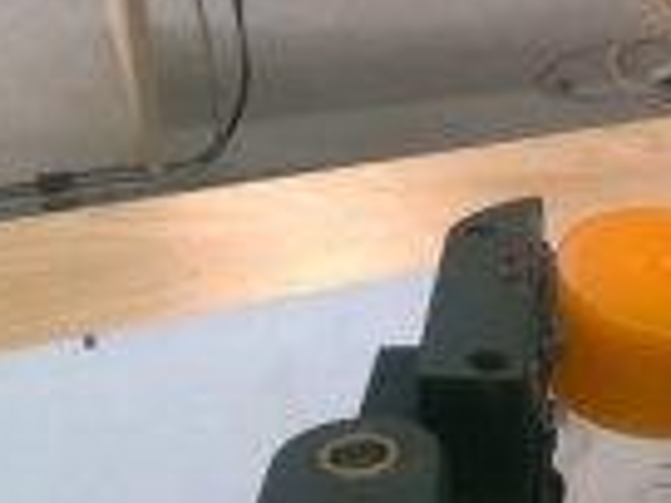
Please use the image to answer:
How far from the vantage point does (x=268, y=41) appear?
204.7 centimetres

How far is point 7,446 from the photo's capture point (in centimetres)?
31.6

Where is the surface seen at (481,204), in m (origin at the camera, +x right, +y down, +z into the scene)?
(0.062, -0.019, 0.443)

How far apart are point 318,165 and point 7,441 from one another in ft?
4.544

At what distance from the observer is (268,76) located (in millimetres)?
1937

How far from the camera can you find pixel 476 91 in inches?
74.91

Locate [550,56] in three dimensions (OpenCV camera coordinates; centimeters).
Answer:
(41.6, -37.5, 202.3)

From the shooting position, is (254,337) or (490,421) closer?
(490,421)

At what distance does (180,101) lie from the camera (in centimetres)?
186.4

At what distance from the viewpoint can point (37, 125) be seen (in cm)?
180.4

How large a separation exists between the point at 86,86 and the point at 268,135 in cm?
34.9

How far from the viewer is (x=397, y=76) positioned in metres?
1.947

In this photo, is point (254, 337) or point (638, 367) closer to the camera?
point (638, 367)

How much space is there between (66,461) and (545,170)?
0.799 feet

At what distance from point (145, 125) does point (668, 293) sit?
1620 millimetres

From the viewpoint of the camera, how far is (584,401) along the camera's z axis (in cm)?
9.7

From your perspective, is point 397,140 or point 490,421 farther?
point 397,140
